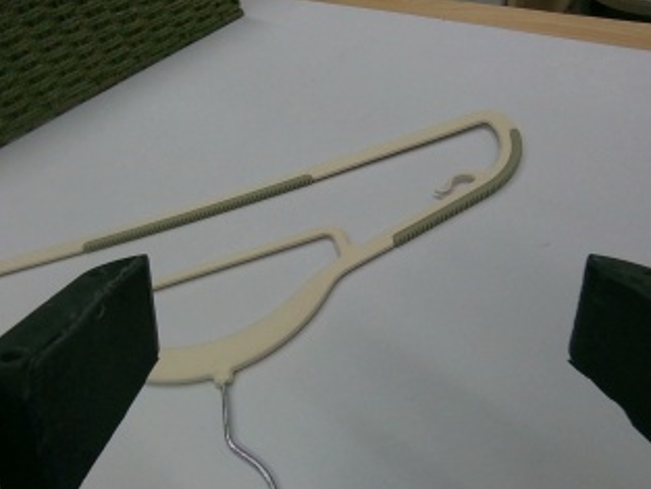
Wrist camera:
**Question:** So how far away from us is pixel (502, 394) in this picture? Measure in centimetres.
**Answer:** Pixel (502, 394) sits about 17.8 cm away.

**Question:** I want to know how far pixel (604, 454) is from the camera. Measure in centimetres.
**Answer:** I'd say 15.9 cm.

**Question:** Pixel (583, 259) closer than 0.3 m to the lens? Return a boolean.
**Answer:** true

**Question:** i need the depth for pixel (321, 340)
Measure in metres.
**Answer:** It's roughly 0.208 m from the lens.

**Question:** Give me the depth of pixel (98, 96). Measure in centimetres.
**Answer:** Maybe 42.3 cm.

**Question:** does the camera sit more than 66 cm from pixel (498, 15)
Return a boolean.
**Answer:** false

